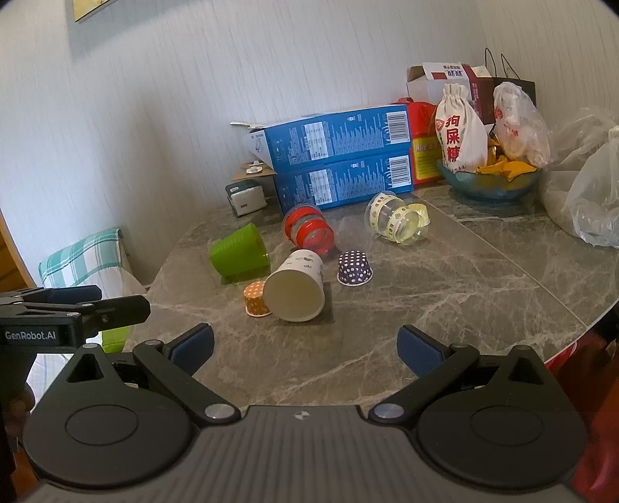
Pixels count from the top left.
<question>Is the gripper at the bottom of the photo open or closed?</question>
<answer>The gripper is open.</answer>
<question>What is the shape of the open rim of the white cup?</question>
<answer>The rim of the white cup is round.</answer>
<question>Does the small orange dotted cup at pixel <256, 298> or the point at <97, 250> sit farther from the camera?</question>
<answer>the point at <97, 250></answer>
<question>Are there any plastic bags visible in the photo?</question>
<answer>Yes, there are plastic bags visible on the right side of the photo.</answer>
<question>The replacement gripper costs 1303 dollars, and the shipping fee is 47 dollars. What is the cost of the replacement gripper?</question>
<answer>The replacement gripper costs 1303 dollars.</answer>
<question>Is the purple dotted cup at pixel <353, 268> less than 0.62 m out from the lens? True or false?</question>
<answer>true</answer>
